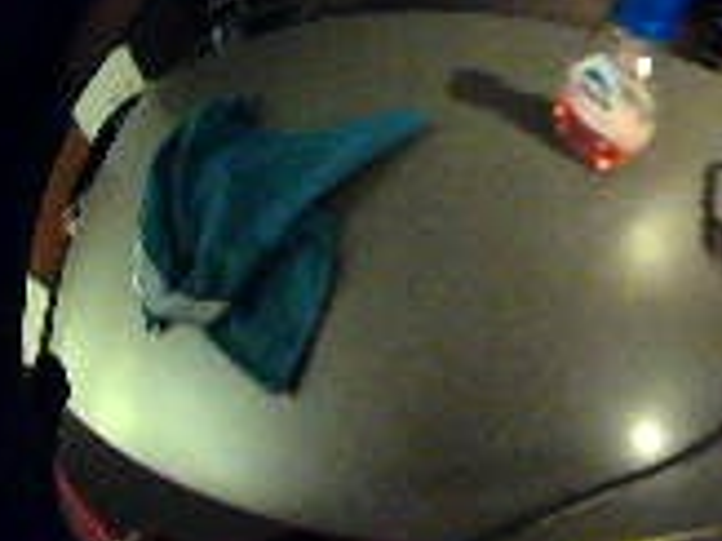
How much more distant than the surface at (564, 410) is the surface at (609, 210)? In metres, please. Tell me briefly.
=> by 0.049 meters
More than 0.1 meters between the camera and the surface at (400, 348)? Answer yes or no.
=> Yes.
Is the surface at (294, 170) further away from the camera than the surface at (409, 410)? Answer yes or no.
=> Yes.
What is the distance between the camera and the surface at (325, 423)? In metres, please. Tell me briefly.
=> Looks like 0.291 meters.
How far from the camera would you say the surface at (485, 427) is? In metres, please. Tell me briefly.
=> About 0.243 meters from the camera.
